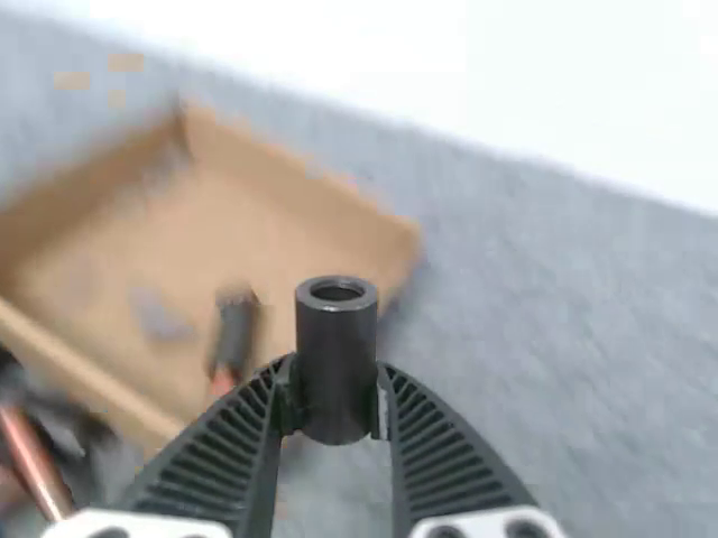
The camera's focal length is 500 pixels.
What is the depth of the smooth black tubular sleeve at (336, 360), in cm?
11.6
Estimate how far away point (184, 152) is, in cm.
34.0
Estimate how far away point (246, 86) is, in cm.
44.9
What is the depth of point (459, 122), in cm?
46.0
